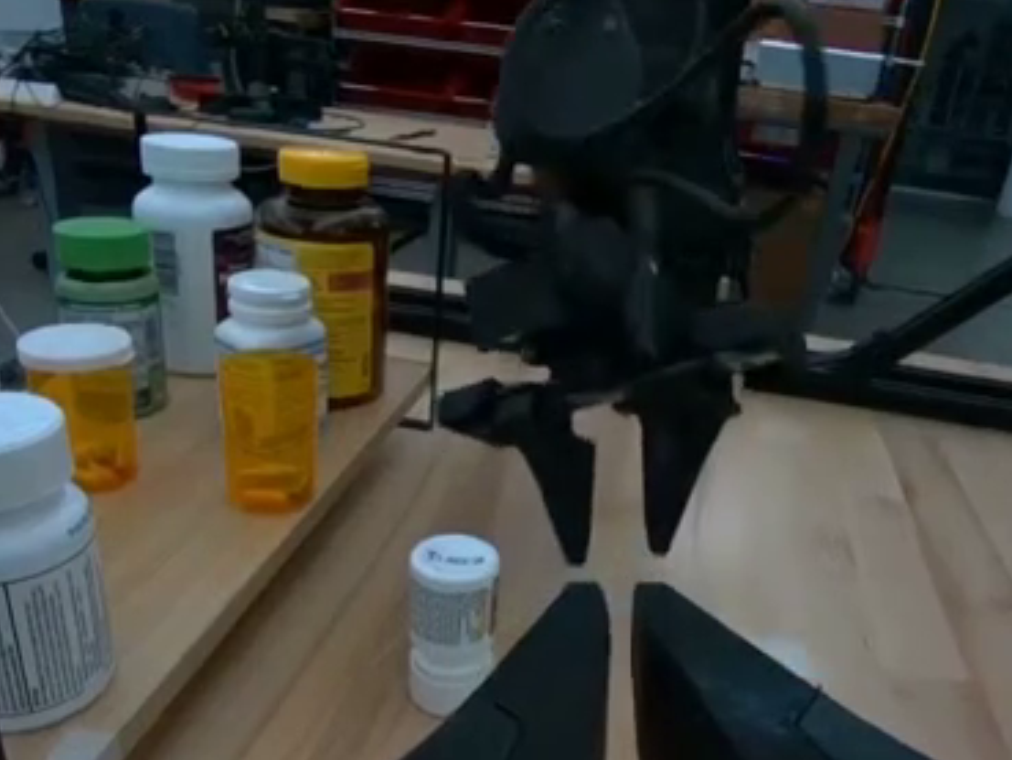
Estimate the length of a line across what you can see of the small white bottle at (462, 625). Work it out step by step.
True size ≈ 3.2 cm
Endpoints: (410, 625), (492, 625)
Apparent size = 492 − 410 = 82 px
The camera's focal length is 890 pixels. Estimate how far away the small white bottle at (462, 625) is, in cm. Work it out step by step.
Distance = focal length × true size / apparent size = 890 × 3.2 / 82 = 34.7 cm
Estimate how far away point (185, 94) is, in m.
2.476
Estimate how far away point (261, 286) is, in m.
0.423
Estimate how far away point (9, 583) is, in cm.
24.9
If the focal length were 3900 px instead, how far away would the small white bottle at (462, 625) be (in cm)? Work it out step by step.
Distance = focal length × true size / apparent size = 3900 × 3.2 / 82 = 152.2 cm
